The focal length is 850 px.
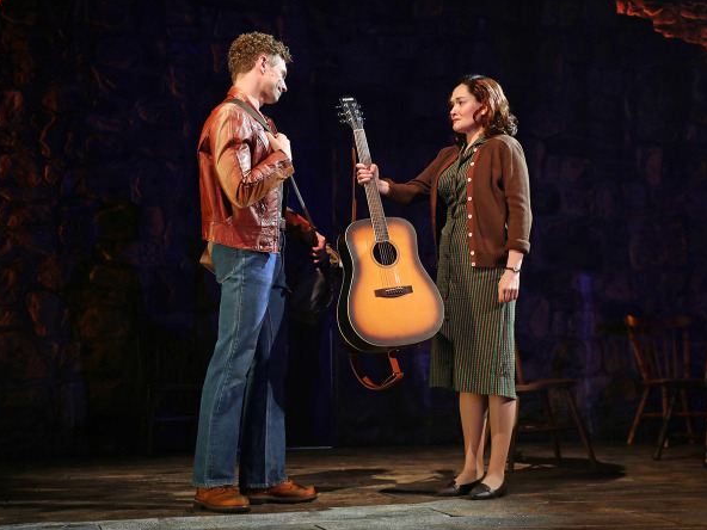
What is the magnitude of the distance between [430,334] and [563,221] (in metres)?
2.99

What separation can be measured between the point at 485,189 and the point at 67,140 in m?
3.16

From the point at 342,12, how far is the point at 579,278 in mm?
2432

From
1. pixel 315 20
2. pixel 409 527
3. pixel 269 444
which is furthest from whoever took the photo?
pixel 315 20

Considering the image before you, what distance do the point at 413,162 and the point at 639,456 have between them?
91.5 inches

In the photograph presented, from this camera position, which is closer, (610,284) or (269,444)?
(269,444)

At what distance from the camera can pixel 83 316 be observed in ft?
17.5

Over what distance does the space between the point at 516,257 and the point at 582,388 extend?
9.47ft

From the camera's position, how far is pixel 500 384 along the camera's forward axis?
3.21 m

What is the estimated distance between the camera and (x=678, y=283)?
594 cm

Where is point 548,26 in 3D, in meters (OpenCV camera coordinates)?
(1.37, -1.67, 5.97)

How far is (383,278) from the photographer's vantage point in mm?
3219

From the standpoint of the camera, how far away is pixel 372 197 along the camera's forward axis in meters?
3.35

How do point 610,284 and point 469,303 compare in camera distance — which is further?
point 610,284

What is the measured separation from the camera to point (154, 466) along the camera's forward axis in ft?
15.2

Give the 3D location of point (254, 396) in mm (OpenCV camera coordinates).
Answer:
(-361, 484, 3119)

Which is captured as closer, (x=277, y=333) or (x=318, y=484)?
(x=277, y=333)

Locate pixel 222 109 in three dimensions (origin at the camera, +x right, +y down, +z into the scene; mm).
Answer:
(-464, -553, 3017)

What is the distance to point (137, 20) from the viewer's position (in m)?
5.53

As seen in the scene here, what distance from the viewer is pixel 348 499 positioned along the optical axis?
127 inches

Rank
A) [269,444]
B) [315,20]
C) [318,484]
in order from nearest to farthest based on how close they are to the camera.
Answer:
[269,444], [318,484], [315,20]

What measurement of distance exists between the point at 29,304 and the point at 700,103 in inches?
186

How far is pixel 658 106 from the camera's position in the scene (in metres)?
6.07
